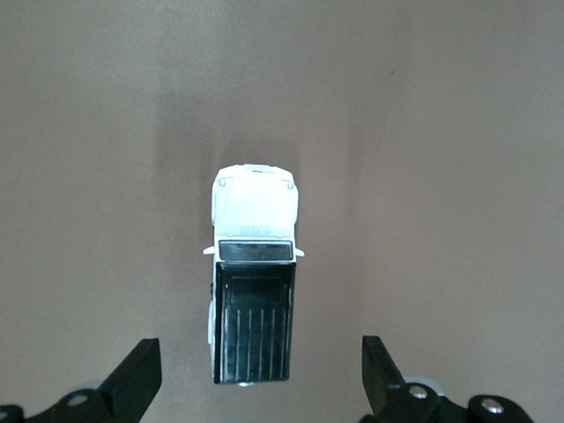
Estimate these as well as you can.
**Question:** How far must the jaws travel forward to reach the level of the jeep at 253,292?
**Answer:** 2.2 cm

